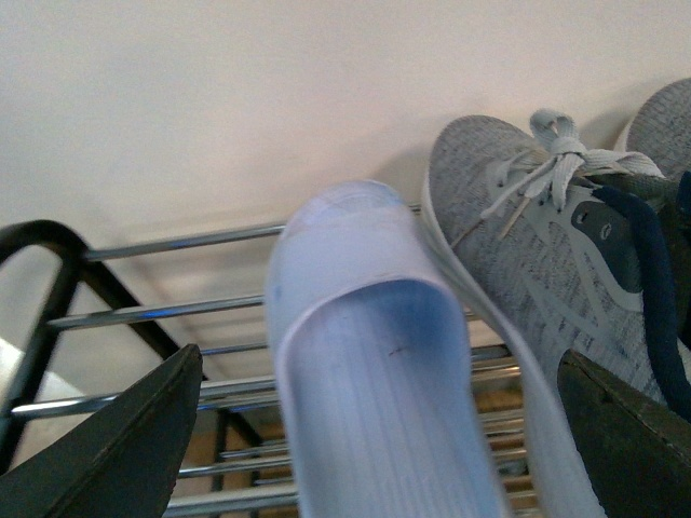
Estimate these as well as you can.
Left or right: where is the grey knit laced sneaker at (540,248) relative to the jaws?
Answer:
Right!
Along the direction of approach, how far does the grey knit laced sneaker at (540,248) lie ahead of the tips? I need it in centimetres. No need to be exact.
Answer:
Close to 9 centimetres.
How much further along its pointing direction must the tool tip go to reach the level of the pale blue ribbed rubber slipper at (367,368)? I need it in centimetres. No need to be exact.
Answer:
Approximately 9 centimetres.
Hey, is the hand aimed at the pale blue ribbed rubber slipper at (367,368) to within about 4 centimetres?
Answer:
no
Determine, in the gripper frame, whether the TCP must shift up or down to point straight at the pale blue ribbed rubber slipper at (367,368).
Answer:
The gripper should go down.
